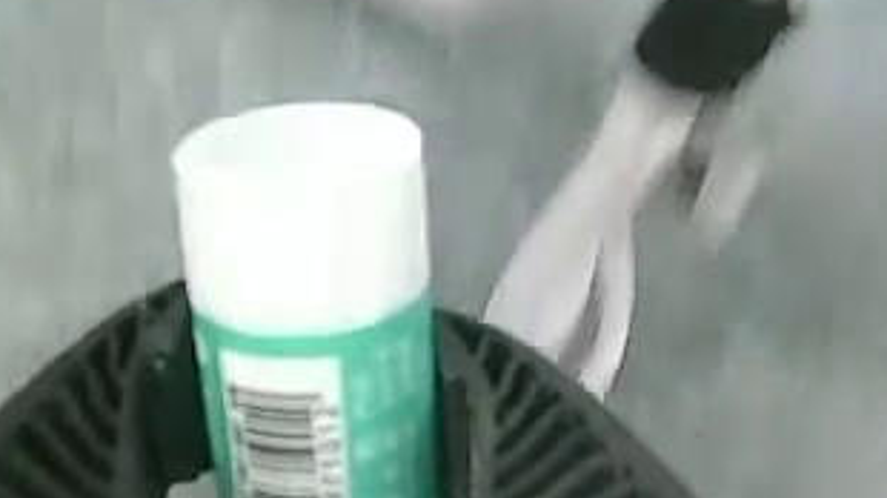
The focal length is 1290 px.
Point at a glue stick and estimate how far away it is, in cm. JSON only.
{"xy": [301, 196], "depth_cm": 11.0}
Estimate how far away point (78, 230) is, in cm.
28.9
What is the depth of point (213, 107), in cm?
30.6
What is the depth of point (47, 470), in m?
0.102
